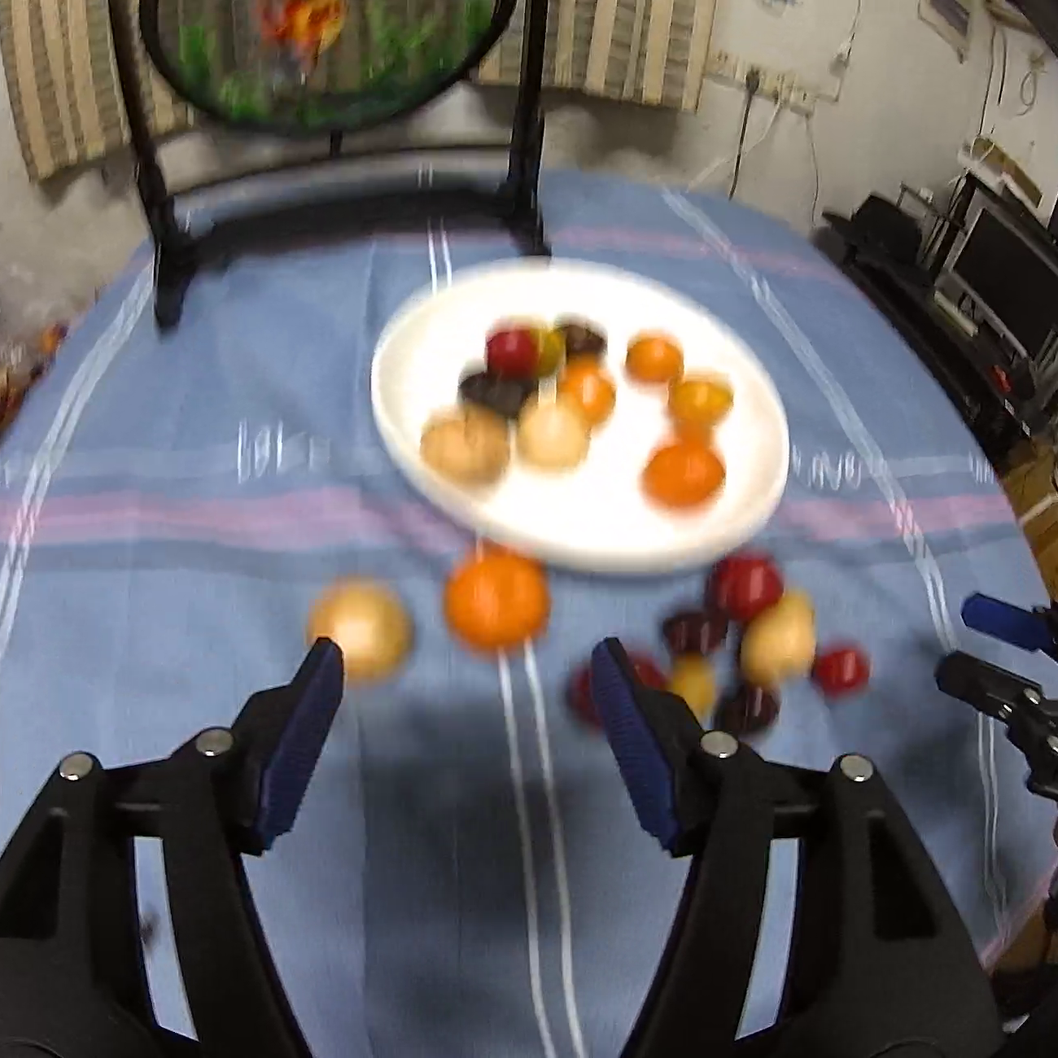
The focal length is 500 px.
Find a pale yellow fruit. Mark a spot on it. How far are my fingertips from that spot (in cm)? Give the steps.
Where the fingertips would meet: pixel (462, 646), depth ~ 13.1 cm
Pale yellow fruit: pixel (360, 622), depth ~ 20.0 cm
Ahead = object depth - fingertip depth = 20.0 - 13.1 = 6.9 cm
Right of the fingertips ~ -4.2 cm
Down from the fingertips ~ 0.9 cm
Straight-line distance = sqrt(ahead**2 + right**2 + down**2) = sqrt(6.9**2 + (-4.2)**2 + 0.9**2) = 8.1 cm
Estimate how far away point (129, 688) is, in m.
0.196
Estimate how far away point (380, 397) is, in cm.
26.1
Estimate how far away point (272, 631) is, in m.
0.219
